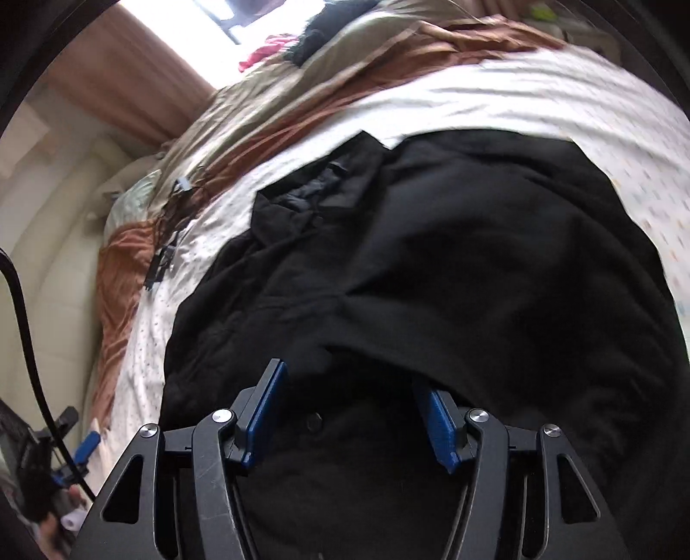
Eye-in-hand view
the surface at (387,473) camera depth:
119 millimetres
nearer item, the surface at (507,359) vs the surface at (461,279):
the surface at (507,359)
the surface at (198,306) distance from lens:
271 millimetres
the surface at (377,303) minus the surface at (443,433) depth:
75 millimetres
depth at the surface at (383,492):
114 millimetres
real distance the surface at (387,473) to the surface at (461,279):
114 millimetres
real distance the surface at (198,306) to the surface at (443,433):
286 millimetres
